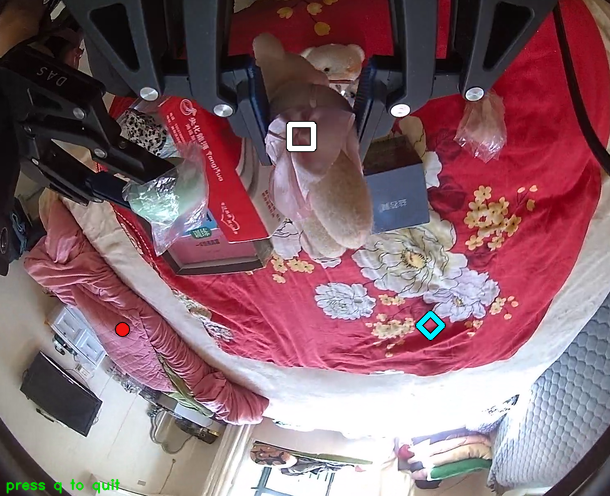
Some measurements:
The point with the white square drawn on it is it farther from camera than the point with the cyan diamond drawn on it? No.
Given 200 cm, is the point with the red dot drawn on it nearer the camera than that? Yes.
